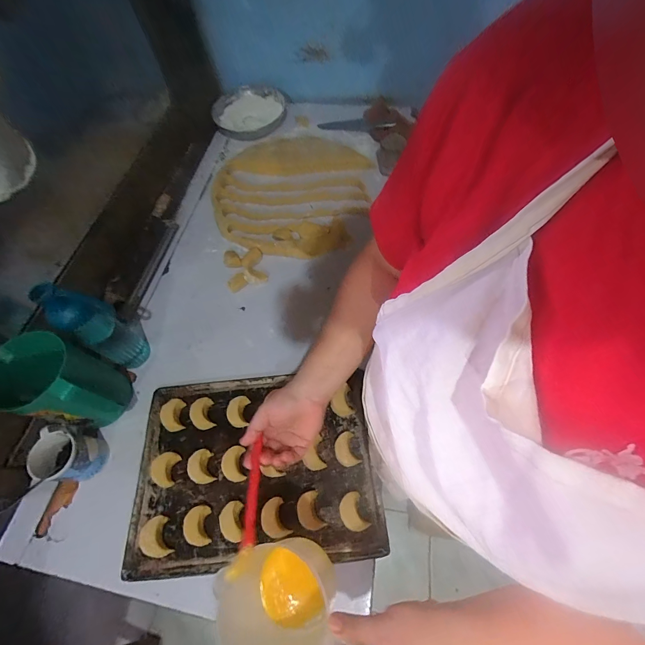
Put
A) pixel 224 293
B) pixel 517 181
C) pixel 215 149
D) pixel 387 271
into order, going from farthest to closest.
pixel 215 149 > pixel 224 293 > pixel 387 271 > pixel 517 181

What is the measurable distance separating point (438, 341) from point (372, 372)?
19.6 centimetres

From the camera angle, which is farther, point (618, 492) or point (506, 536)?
point (506, 536)

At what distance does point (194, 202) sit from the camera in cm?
105.2

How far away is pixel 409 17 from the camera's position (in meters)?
0.99

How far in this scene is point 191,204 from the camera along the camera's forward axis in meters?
1.04

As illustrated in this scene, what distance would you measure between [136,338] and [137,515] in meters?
0.36

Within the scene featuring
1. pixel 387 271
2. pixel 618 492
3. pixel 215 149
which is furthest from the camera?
pixel 215 149

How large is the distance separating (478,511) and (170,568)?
0.57 meters

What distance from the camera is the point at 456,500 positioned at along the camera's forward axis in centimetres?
23.1

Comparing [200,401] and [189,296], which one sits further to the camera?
[189,296]

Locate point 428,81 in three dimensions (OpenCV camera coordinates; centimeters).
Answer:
(39.5, -89.7, 120.0)

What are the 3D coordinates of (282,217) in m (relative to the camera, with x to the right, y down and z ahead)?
(-0.120, -0.316, 0.969)

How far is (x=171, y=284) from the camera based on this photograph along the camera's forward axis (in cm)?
86.8

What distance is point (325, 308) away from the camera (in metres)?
0.80

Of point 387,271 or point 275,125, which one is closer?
point 387,271

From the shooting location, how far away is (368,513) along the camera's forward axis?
57.0 centimetres

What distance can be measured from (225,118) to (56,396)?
1265 mm

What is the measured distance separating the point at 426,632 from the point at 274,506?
0.32m

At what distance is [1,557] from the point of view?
1.881 ft

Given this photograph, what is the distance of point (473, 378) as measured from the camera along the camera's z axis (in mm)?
220

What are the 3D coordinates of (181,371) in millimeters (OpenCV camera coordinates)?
(-322, 111, 737)

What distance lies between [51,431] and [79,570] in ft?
0.81
